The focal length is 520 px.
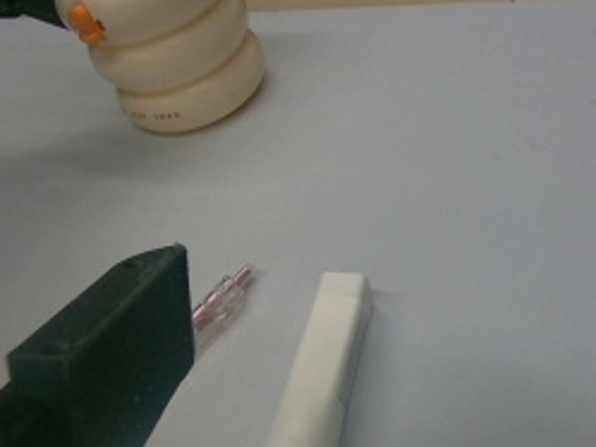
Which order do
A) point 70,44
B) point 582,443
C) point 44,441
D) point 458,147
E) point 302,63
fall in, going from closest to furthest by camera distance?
1. point 44,441
2. point 582,443
3. point 458,147
4. point 302,63
5. point 70,44

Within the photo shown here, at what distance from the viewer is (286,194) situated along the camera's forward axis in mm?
282

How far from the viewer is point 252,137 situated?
331mm

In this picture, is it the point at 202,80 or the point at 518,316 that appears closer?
the point at 518,316

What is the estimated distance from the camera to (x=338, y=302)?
19.7 cm

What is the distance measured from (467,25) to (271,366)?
0.281m

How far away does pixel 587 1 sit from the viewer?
34.1 cm

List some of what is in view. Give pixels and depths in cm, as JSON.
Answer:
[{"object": "tube", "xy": [317, 393], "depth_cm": 17.1}, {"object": "cup", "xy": [178, 53], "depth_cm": 31.3}]

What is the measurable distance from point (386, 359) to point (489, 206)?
9.2 cm

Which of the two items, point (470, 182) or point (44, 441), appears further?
point (470, 182)

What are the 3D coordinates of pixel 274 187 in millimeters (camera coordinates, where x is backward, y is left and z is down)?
(-289, 12, -19)

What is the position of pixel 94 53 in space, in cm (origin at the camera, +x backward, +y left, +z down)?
(-32.9, 12.1, -10.2)

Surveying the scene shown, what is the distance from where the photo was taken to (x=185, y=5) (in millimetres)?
299

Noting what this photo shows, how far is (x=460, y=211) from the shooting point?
0.240m

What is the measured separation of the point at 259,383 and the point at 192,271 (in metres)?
0.077

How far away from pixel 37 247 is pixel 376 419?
222 millimetres

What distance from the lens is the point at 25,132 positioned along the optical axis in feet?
1.376

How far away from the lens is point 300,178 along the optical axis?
0.289m
